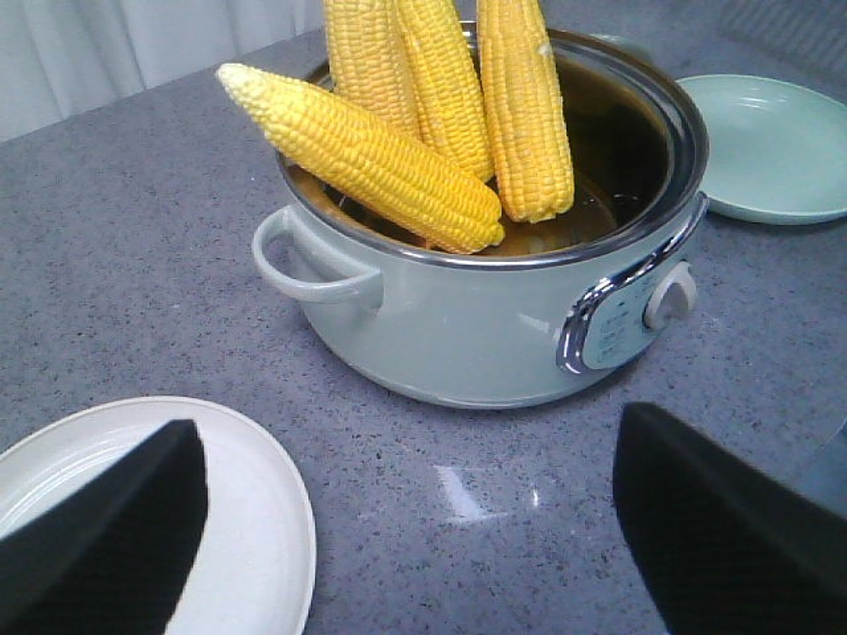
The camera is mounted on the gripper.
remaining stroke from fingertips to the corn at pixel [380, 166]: 24.3 centimeters.
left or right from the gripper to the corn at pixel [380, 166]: Left.
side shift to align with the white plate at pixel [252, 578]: Left by 7.5 centimeters.
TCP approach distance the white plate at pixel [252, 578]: 15.0 centimeters.
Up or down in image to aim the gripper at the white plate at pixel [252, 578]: Down.
